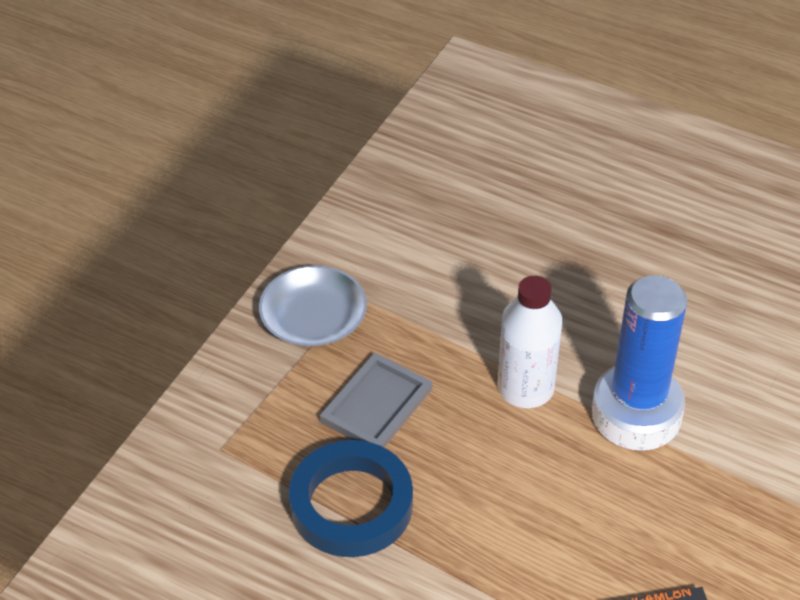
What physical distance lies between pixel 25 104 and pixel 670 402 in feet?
6.651

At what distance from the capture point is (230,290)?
274.4cm

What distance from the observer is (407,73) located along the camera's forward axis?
3153 millimetres

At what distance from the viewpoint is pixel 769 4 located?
10.845ft

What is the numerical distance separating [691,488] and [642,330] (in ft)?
0.558

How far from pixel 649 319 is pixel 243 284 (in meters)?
1.531

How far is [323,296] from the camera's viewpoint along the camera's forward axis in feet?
5.065

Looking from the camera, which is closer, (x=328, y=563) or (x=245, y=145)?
(x=328, y=563)

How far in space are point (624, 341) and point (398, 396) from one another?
23.5 cm

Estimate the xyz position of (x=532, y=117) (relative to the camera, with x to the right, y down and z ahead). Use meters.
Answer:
(0.152, -0.210, 1.736)

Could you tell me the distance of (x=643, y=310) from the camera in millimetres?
1309

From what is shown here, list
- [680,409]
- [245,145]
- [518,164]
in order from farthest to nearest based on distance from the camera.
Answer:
[245,145]
[518,164]
[680,409]

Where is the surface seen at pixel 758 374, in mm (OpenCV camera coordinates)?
(351, 73, 1480)

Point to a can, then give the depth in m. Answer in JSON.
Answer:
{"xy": [634, 421], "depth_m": 1.396}

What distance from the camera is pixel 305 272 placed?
155.0 cm

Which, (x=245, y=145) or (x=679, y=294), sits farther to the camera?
(x=245, y=145)

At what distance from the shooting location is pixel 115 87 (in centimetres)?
312.7

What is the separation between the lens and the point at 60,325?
2689 millimetres
